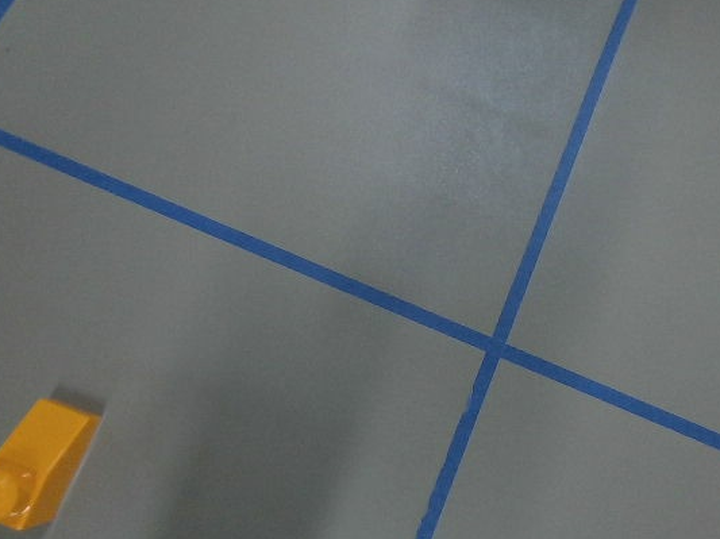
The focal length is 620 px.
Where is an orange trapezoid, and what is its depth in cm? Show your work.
Location: (37, 464)
Edges: (0, 448), (70, 483)
Apparent size = sqrt((70 - 0)**2 + (483 - 448)**2) = 78 px
Real size ~ 4.4 cm
Depth = focal length * real size / apparent size = 620 * 4.4 / 78 = 35.0 cm
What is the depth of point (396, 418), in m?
0.39
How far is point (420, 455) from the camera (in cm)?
39.0
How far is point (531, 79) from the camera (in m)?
0.45
